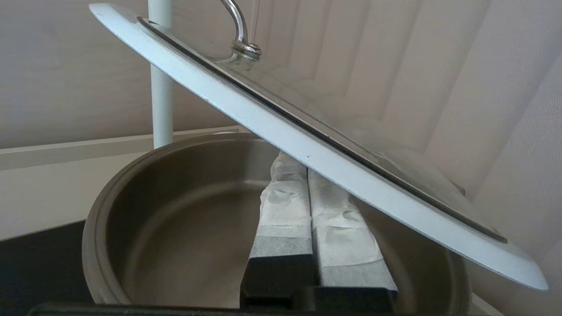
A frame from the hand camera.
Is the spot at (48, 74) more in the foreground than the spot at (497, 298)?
Nope
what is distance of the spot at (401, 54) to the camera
15.3 in
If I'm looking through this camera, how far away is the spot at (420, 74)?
14.6 in
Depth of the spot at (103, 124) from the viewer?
20.5 in
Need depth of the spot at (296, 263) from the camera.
2.8 in
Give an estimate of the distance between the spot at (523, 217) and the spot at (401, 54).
9.7 in
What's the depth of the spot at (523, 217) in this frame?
11.8 in
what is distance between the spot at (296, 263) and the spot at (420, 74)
14.8 in
